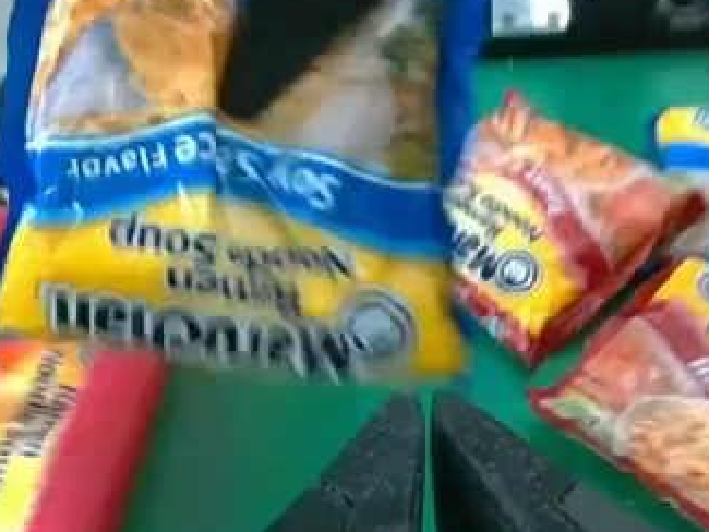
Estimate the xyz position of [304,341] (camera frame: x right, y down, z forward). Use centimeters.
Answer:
(-1.0, 1.5, 13.6)

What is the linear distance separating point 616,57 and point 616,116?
6.5 cm

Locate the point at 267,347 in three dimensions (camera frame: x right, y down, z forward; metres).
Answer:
(-0.017, 0.016, 0.134)

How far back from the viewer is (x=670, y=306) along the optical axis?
0.29 meters

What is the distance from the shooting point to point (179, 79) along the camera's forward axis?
146 mm

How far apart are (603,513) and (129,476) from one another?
10.49 inches

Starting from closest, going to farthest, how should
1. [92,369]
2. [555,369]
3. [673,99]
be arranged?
[92,369] < [555,369] < [673,99]

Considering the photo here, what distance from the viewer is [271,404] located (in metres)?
0.32

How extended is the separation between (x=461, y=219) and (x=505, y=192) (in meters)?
0.03

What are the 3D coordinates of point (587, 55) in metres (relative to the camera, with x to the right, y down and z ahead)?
(0.156, -0.141, 0.477)

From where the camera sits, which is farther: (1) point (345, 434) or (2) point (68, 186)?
(1) point (345, 434)

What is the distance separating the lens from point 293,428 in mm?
308

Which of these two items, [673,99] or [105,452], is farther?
[673,99]

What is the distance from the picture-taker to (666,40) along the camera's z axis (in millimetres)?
464

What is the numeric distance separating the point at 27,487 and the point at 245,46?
0.20 m

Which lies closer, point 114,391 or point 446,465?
point 446,465

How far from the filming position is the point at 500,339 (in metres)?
0.32

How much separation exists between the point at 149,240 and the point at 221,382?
0.675 ft

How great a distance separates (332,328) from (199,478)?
7.40 inches

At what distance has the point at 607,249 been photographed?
317mm

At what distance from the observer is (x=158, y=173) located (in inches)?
5.51

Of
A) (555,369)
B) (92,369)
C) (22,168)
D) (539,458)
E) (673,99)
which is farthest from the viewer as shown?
(673,99)

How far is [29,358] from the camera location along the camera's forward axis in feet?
0.95
